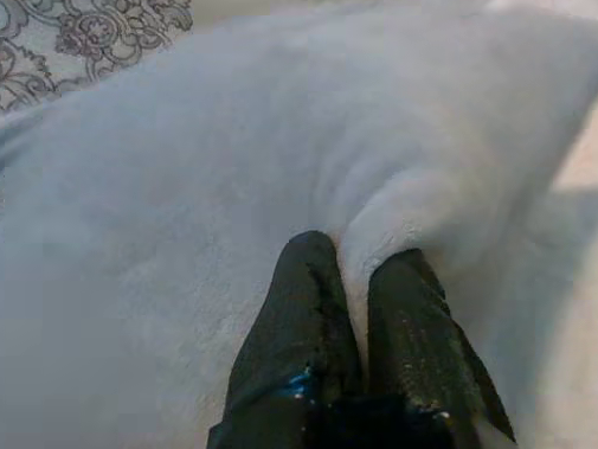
Check whether the distance from the camera to the point at 159,258 exceeds 70 mm. Reply YES or NO.

YES

How far is the point at 463,350 from me, looking through this camera? (Unit: mm)

65 mm

Compute the depth of the point at 417,215 in camera coordinates. (Unit: mm)

84 mm

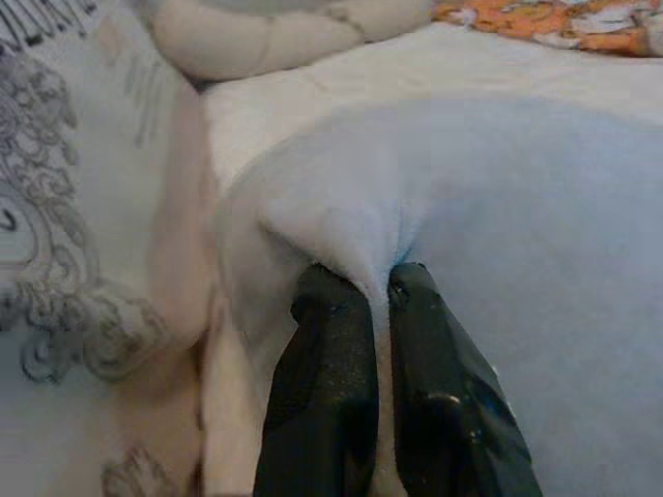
Check whether the distance from the camera to the point at 351,292 exceeds 40 mm. Reply YES or NO.

YES

How far is the point at 97,328 from me, looking through this camera? (Unit: mm)

245 mm

Compute the depth of the point at 173,183 in camera coordinates. (Unit: mm)

562 mm

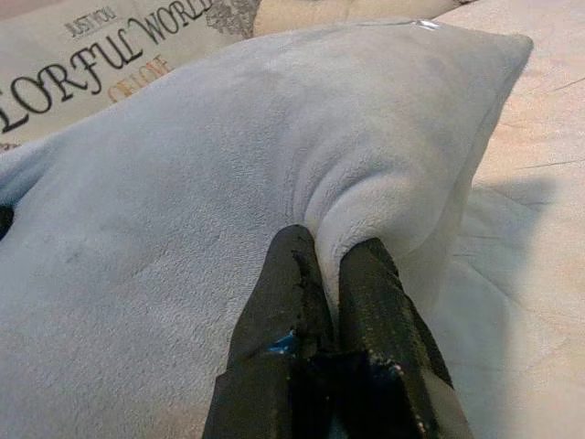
Check whether the distance from the camera to the plush @ 228,165 exceeds 200 mm. Reply YES or NO.

NO

How far is the point at 536,318 from me, looking through this camera? (Unit: mm)

254 mm

Compute the depth of the point at 236,72 in camera coordinates. (Unit: mm)

160 mm

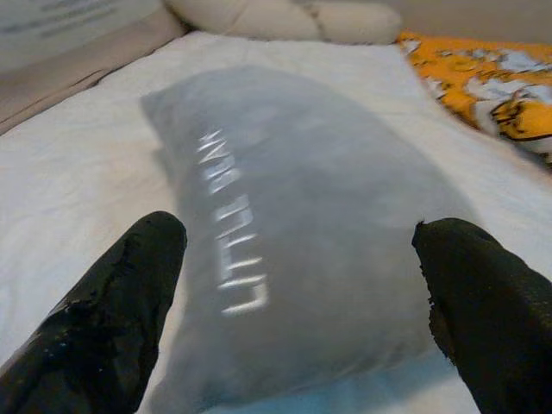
Check whether the distance from the camera to the pillow @ 294,198 exceeds 100 mm. Reply YES or NO.

YES

How far is the point at 399,151 from me, looking through this camera? (Unit: mm)

262 mm

Compute the depth of the point at 275,354 in camera coordinates. (Unit: mm)

170 mm

